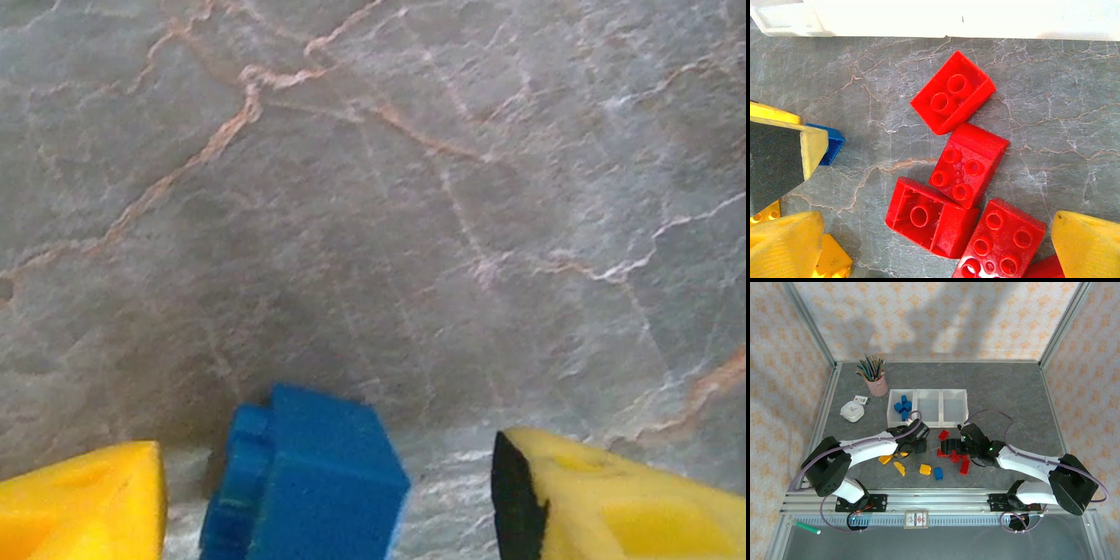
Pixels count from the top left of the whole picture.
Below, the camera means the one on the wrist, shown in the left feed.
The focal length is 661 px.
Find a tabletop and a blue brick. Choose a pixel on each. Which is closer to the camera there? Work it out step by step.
Tabletop: at (351, 120), depth ≈ 11.7 cm
Blue brick: at (299, 507), depth ≈ 8.7 cm
Compare the depths: 8.7 < 11.7
Answer: blue brick
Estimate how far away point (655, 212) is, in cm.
12.4
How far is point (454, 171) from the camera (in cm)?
12.0
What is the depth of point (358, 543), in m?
0.088
